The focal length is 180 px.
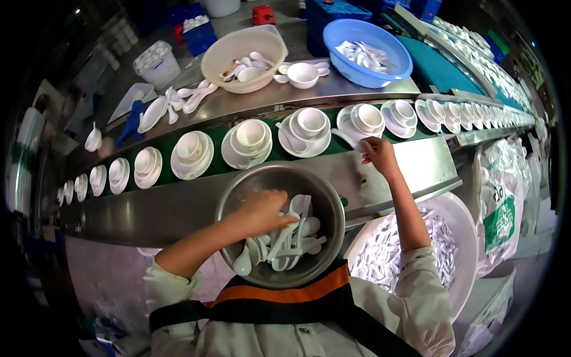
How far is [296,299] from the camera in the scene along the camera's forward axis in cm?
22.9

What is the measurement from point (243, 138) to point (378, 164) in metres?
0.353

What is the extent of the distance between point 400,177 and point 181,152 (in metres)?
0.570

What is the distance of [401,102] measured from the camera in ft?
1.592

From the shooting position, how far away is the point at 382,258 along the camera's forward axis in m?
0.718

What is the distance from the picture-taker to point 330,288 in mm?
232

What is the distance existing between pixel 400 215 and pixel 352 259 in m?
0.284

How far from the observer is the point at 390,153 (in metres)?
0.350

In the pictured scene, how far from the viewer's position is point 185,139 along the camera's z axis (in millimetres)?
488

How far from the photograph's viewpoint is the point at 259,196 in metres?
0.318

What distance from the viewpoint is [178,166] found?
0.505m

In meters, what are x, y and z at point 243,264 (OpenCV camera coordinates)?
(-0.077, 0.184, 0.311)

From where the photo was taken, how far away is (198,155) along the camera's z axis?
0.499 metres

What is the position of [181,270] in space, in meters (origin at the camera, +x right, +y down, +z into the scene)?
(-0.173, 0.173, 0.241)

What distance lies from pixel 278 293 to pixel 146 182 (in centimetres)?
55.0

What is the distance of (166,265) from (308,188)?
1.082ft

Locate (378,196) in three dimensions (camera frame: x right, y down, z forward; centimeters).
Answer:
(25.5, 7.4, 44.5)

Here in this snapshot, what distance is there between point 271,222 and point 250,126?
1.012ft
